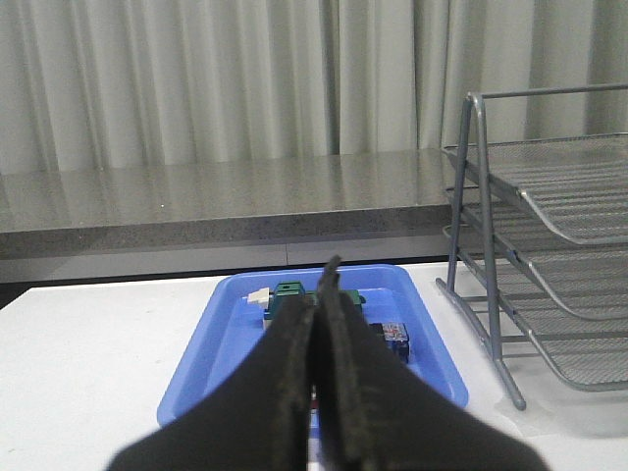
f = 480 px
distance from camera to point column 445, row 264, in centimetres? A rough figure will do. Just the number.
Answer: 75
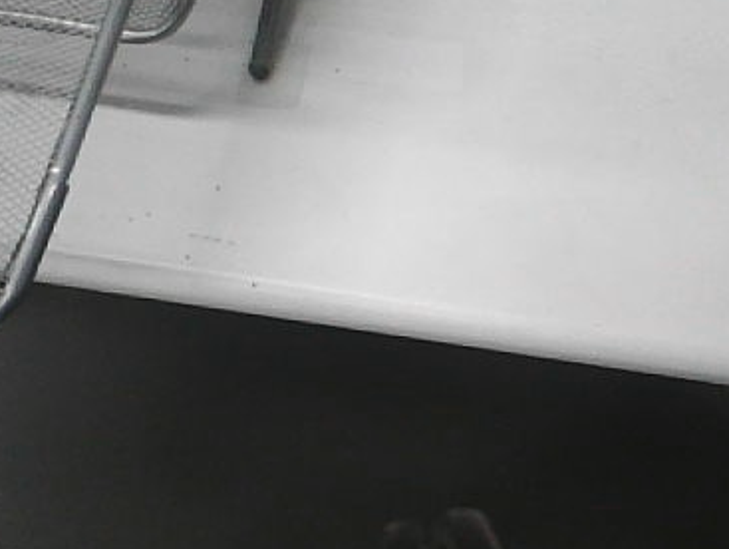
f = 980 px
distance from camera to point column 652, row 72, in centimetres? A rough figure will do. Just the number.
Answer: 48
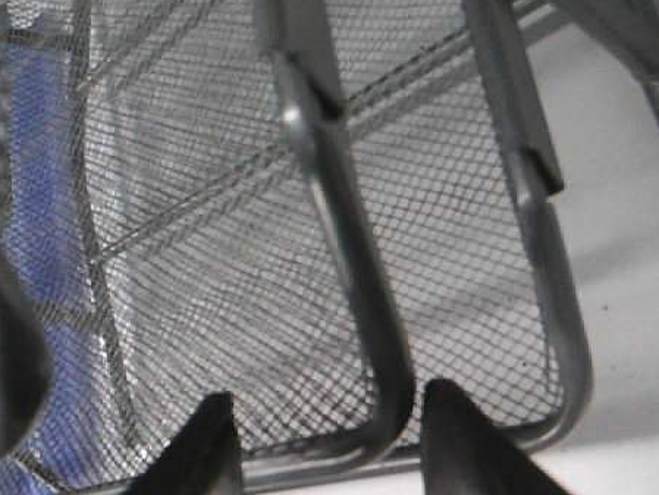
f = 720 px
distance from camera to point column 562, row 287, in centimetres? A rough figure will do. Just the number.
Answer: 14
